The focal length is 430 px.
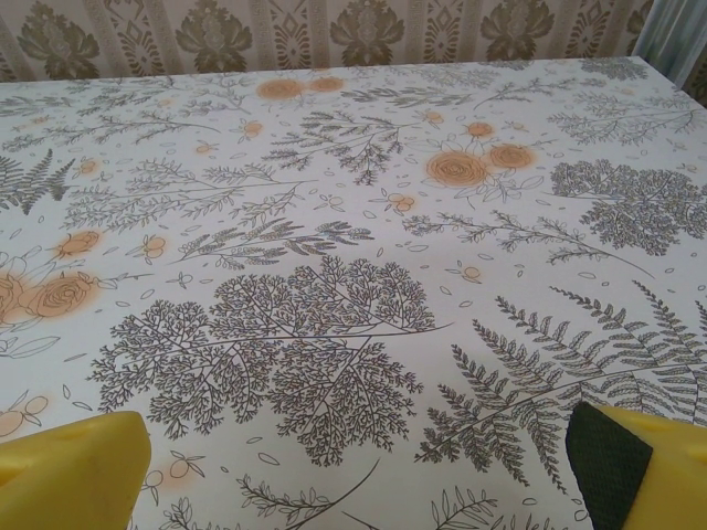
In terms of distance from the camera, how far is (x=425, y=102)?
35.5cm

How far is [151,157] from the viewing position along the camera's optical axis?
0.305 m

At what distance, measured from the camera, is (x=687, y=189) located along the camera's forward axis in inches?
10.67

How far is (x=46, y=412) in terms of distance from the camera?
0.577 ft

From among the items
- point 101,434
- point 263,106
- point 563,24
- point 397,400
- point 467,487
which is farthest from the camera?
point 563,24

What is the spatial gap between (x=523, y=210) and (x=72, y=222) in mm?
273

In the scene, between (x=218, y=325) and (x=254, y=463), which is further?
(x=218, y=325)

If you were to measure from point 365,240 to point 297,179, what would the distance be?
0.074m

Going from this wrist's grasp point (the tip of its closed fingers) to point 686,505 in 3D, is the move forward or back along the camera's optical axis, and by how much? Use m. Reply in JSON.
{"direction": "back", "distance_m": 0.030}

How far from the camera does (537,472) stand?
157 mm

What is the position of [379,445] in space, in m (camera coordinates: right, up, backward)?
(0.009, -0.070, -0.165)

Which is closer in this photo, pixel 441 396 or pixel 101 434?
pixel 101 434

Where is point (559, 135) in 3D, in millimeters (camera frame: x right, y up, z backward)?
(150, 96, -318)

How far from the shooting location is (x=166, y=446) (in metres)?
0.166

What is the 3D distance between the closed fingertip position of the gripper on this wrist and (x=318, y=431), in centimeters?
8.3

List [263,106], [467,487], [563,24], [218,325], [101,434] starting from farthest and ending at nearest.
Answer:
[563,24], [263,106], [218,325], [467,487], [101,434]

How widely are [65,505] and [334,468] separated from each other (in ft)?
0.349

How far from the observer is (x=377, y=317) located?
0.679ft

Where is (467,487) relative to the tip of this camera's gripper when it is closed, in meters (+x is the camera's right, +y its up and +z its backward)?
(0.039, -0.045, -0.061)

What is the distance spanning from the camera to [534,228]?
248 millimetres

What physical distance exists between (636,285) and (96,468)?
23.8 centimetres

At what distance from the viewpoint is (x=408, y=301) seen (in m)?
0.213

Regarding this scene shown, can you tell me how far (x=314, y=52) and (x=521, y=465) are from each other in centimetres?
38.2

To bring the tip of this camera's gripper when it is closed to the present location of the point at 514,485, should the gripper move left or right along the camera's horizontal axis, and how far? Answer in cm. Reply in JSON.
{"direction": "right", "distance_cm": 5.6}

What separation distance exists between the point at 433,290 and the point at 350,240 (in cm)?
5.6

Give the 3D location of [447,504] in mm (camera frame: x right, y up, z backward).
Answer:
(32, -84, -151)

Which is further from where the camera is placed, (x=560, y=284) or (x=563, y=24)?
(x=563, y=24)
